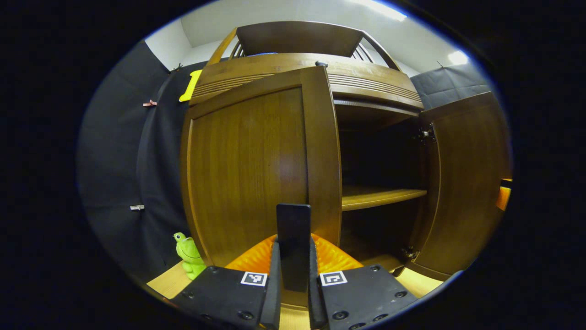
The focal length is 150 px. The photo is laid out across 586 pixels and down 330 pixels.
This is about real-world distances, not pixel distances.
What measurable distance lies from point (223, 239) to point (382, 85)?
501 millimetres

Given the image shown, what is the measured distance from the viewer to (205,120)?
218 mm

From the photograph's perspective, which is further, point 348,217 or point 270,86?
point 348,217

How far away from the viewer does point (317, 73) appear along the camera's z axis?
0.146 m

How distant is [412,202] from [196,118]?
1.880 ft

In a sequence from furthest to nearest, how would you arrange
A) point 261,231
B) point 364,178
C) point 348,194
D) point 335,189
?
point 364,178 > point 348,194 > point 261,231 > point 335,189

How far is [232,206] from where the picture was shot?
0.194m

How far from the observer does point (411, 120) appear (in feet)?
0.935

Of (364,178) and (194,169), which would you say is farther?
(364,178)

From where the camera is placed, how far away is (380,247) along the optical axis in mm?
413

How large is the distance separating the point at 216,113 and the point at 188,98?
79.1 centimetres

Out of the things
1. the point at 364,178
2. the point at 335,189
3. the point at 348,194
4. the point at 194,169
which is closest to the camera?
the point at 335,189

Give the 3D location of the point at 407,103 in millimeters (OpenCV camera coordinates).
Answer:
(287, -179, 247)

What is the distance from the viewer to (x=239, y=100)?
0.189 metres

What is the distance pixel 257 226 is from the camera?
0.180m

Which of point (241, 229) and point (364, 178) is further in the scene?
point (364, 178)

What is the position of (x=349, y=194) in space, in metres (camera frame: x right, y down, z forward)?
(0.139, 0.075, 0.328)

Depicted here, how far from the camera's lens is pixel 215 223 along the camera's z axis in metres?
0.210

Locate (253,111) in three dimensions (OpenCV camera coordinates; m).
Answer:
(-0.053, -0.086, 0.183)

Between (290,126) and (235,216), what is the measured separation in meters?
0.161

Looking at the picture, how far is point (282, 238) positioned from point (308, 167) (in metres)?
0.085

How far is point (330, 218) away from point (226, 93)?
25.7cm

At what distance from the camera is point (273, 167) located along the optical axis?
172 millimetres
